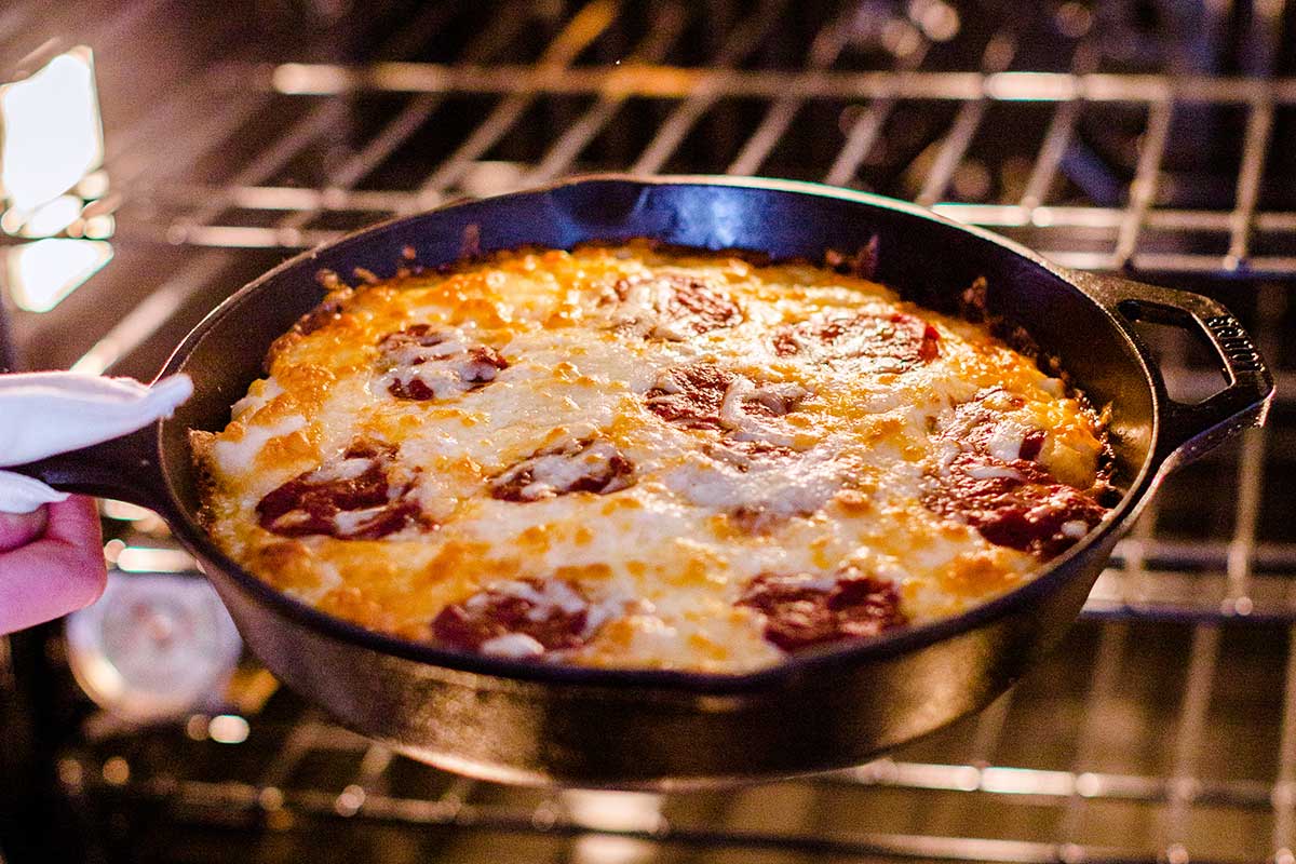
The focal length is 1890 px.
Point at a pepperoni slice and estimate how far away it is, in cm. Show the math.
Location: (1013, 504)
Edge pixels: (935, 482), (1096, 524)
Size in pixels = √((1096 − 935)² + (524 − 482)²) = 166 px
Actual size ≈ 5.2 cm
Distance = focal length × actual size / size in pixels = 1890 × 5.2 / 166 = 59.2 cm
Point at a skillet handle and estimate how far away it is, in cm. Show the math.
Location: (1227, 349)
Edge pixels: (1126, 279), (1236, 433)
Size in pixels = √((1236 − 1126)² + (433 − 279)²) = 189 px
Actual size ≈ 5.8 cm
Distance = focal length × actual size / size in pixels = 1890 × 5.8 / 189 = 58.0 cm
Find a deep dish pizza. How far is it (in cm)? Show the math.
Location: (647, 462)
Edge pixels: (200, 456), (1101, 462)
Size in pixels = √((1101 − 200)² + (462 − 456)²) = 901 px
Actual size ≈ 29.1 cm
Distance = focal length × actual size / size in pixels = 1890 × 29.1 / 901 = 61.0 cm
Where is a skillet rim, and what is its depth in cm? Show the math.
Location: (674, 679)
Edge pixels: (169, 508), (1156, 476)
Size in pixels = √((1156 − 169)² + (508 − 476)²) = 988 px
Actual size ≈ 25.7 cm
Distance = focal length × actual size / size in pixels = 1890 × 25.7 / 988 = 49.2 cm
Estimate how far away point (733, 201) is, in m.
0.722
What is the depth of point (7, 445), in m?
0.547
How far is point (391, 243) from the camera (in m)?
0.703
